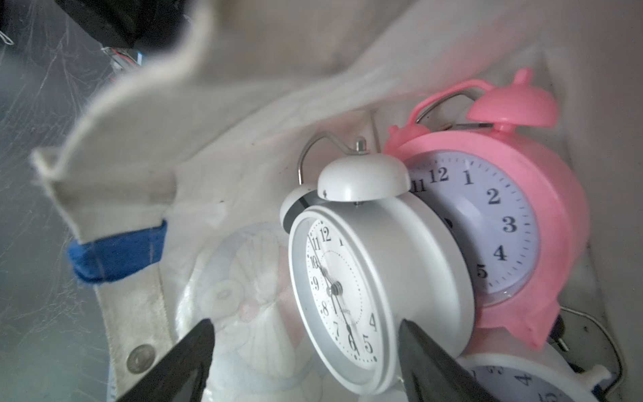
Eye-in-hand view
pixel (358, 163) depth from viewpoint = 113 mm
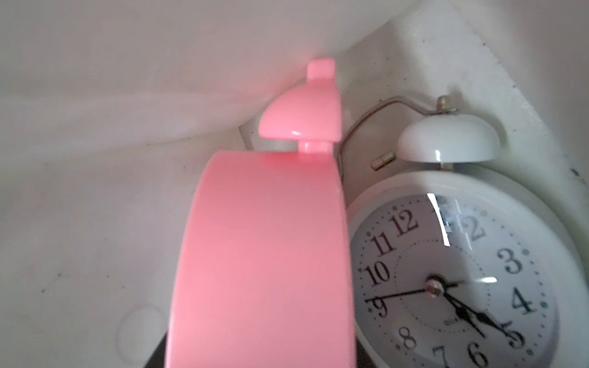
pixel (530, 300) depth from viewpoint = 130 mm
